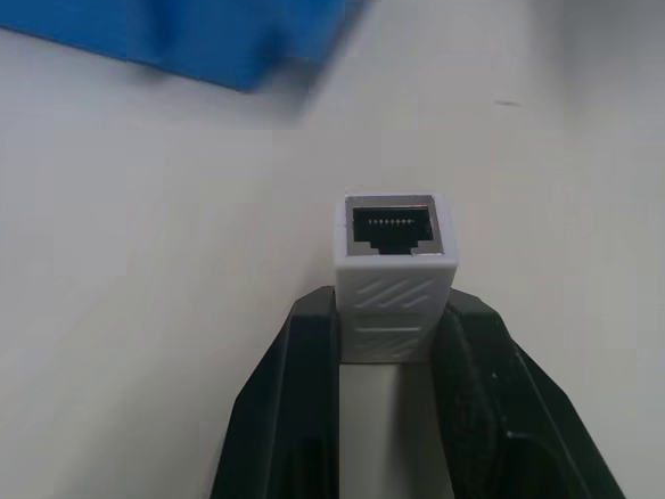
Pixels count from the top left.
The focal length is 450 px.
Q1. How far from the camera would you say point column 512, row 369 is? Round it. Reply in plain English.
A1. Relative to the camera, point column 512, row 369 sits at a depth of 6 centimetres.

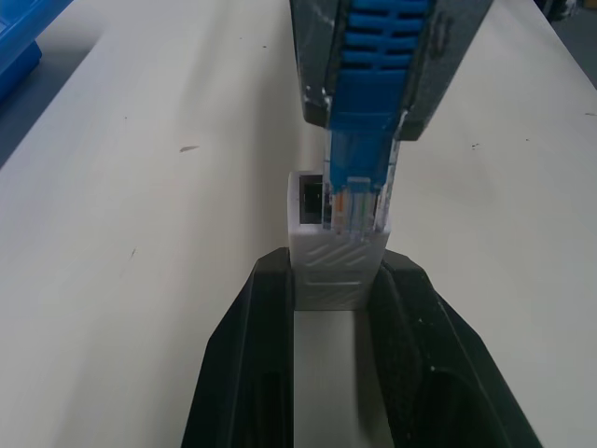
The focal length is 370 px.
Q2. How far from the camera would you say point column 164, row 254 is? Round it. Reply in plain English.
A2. Relative to the camera, point column 164, row 254 sits at a depth of 10 centimetres.

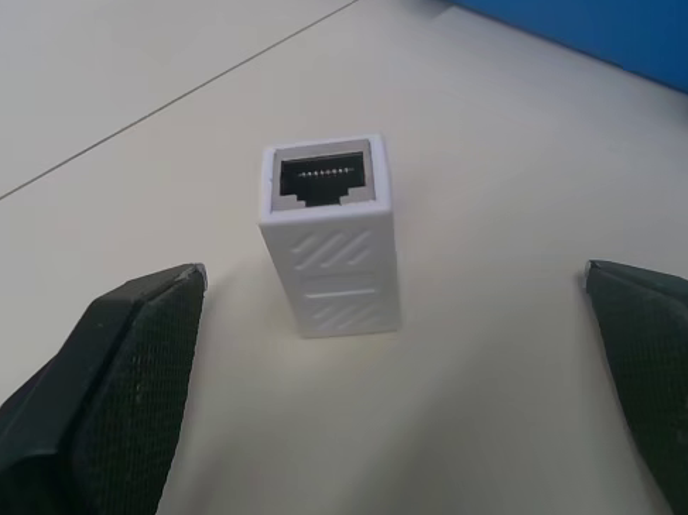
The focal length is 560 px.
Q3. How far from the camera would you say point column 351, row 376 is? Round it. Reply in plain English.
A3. Relative to the camera, point column 351, row 376 sits at a depth of 10 centimetres.

